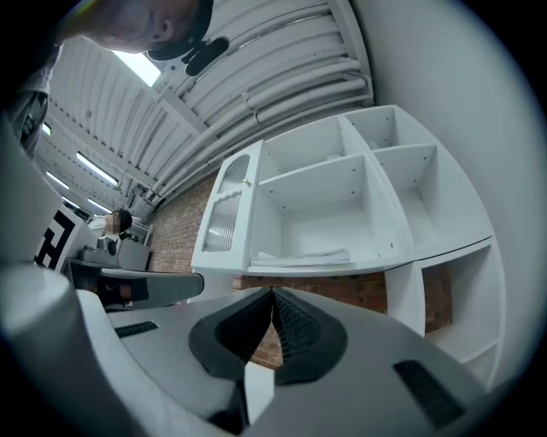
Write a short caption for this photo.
A gripper faces a white cabinet with its glass-paned door open in a room with exposed ceiling pipes.
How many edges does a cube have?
Twelve edges
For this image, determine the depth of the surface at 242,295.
Approximately 0.092 m.
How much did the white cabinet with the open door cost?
The photo gives no way to tell what the cabinet cost.
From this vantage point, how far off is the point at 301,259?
Approximately 0.282 m.
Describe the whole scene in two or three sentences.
A wide-angle view looks past a gripper's dark jaws toward a white cabinet with open shelves and a glass-paned door standing open. Part of a person's face shows at the upper left, and another person is in the background. The room has a white ribbed ceiling with pipes and bright strip lights, and a brick-patterned surface is visible behind the cabinet.
